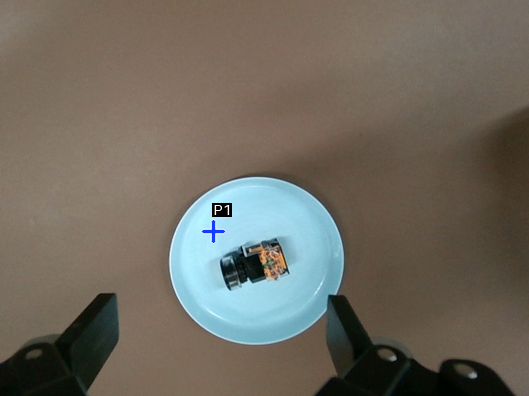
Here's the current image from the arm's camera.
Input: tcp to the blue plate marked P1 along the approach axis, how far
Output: Still 22.2 cm.
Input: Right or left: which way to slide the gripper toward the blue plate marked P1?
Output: Left.
